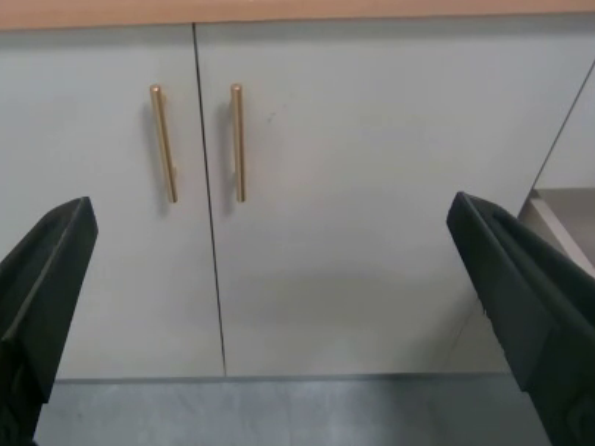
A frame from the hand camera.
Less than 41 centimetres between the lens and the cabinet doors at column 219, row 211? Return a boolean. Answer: false
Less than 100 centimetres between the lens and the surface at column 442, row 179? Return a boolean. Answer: true
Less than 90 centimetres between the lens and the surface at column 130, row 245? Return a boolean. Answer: true
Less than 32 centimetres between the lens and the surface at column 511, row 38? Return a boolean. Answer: false
